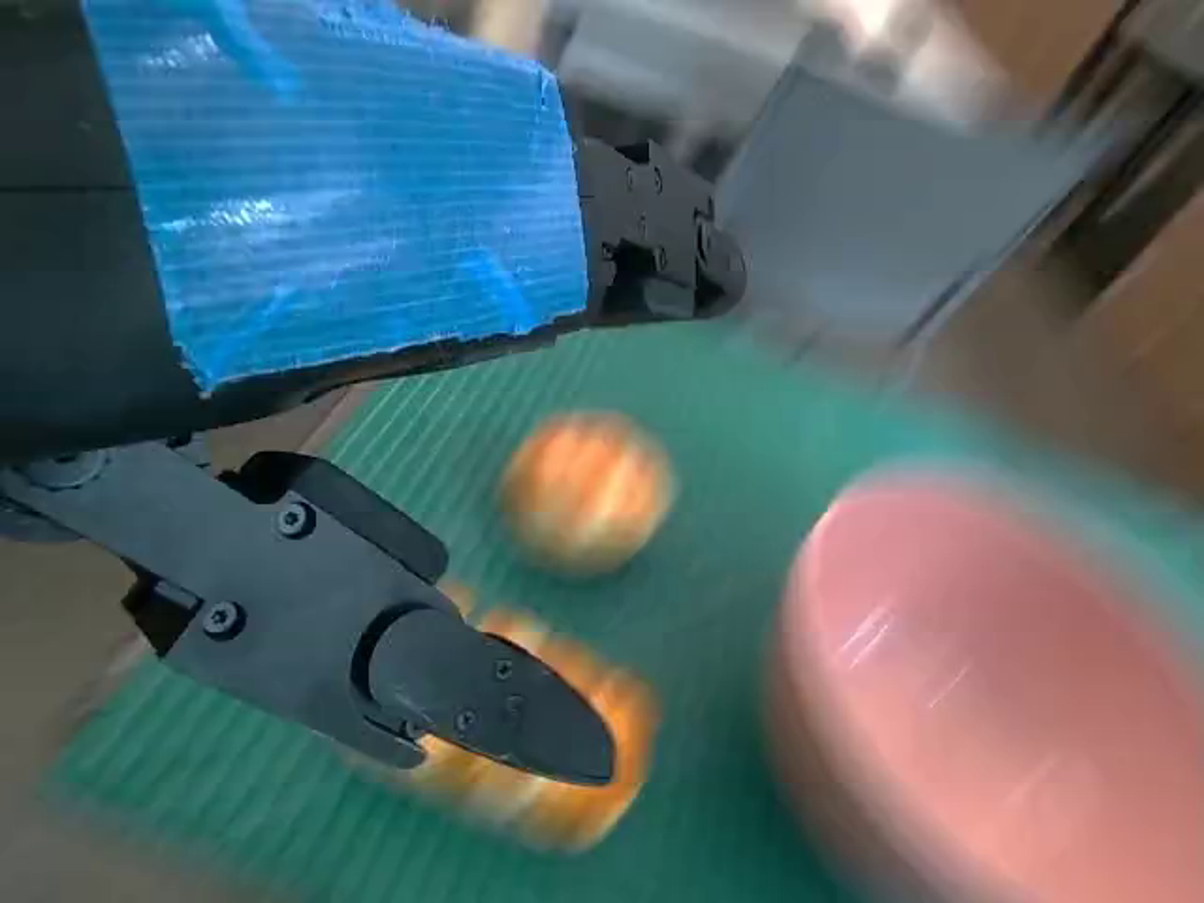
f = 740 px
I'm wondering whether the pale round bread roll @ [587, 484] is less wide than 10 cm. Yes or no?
Yes.
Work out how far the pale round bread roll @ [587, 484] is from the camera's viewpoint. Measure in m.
0.323 m.
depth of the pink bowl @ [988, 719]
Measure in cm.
32.2 cm.
